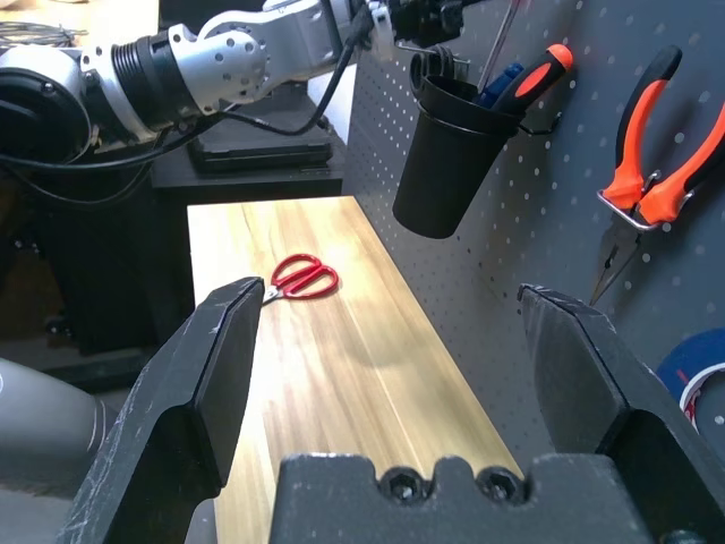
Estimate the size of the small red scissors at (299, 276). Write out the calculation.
Real span ≈ 9.4 cm
Edges: (270, 280), (336, 272)
Apparent span = √((336 − 270)² + (280 − 272)²) = 66 px
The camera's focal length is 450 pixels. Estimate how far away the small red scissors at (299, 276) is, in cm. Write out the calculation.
Distance = focal length × real span ÷ apparent span = 450 × 9.4 ÷ 66 = 64.1 cm
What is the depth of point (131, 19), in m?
1.126
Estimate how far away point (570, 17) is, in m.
0.337
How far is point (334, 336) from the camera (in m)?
0.563
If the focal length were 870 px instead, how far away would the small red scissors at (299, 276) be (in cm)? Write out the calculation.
Distance = focal length × real span ÷ apparent span = 870 × 9.4 ÷ 66 = 123.9 cm
